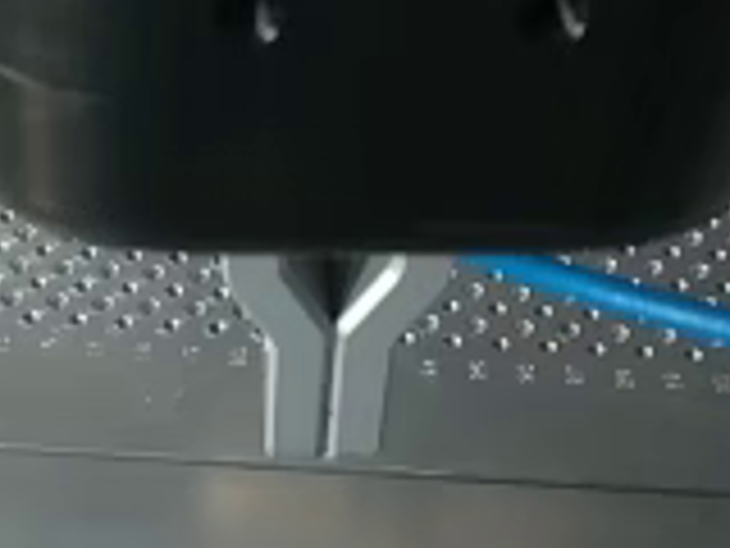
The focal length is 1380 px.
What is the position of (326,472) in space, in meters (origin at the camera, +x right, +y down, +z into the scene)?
(-0.015, 0.077, 0.537)

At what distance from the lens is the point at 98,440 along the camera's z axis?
53.8 centimetres

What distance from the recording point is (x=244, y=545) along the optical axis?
51.1 centimetres

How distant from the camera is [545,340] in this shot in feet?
1.960

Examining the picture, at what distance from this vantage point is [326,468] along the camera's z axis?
21.13 inches

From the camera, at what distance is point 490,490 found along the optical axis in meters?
0.540

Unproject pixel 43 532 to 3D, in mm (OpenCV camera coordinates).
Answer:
(-120, 96, 506)

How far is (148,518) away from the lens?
51.4 cm

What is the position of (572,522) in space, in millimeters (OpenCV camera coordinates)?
(79, 95, 534)

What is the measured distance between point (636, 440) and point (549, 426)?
3.4cm

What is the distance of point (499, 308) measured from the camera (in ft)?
1.998

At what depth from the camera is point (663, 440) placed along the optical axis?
56.7cm

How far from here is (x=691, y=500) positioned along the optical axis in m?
0.548
